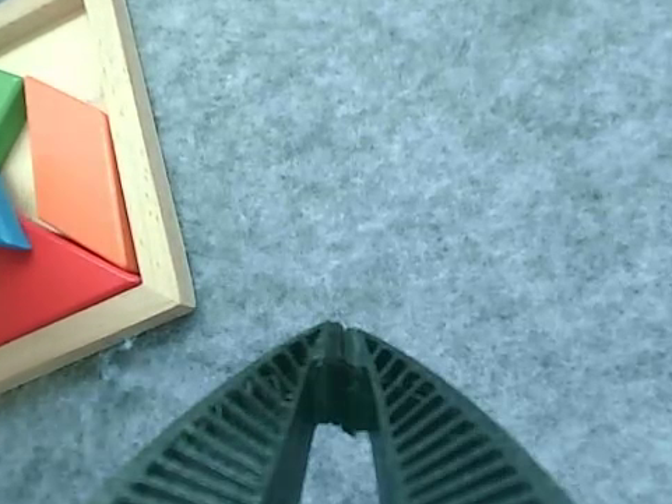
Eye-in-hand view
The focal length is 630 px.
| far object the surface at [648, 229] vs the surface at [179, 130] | The surface at [179, 130]. |
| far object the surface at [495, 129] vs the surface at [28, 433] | The surface at [28, 433]. |
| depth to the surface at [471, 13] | 16 centimeters. |
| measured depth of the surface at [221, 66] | 19 centimeters. |
